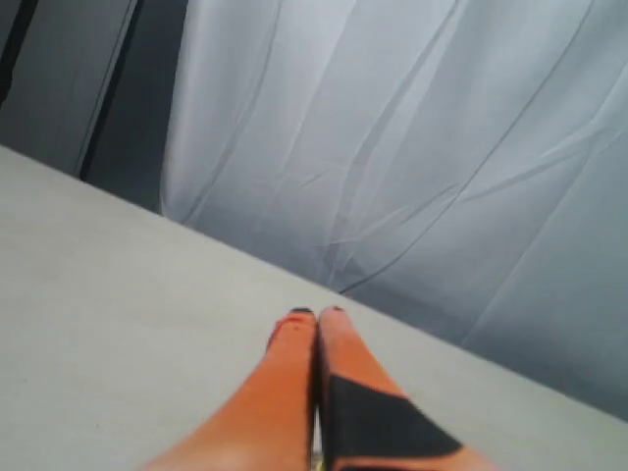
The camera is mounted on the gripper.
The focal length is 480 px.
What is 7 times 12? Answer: Seven times twelve is 84.
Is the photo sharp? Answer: No, the photo is rather blurry, especially around the gripper.
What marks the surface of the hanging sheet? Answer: It has creases and folds, many running diagonally.
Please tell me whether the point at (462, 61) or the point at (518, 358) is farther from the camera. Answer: In this photo, of the point at (462, 61) and the point at (518, 358), the more distant one is the point at (518, 358).
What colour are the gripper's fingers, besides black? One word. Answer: Orange
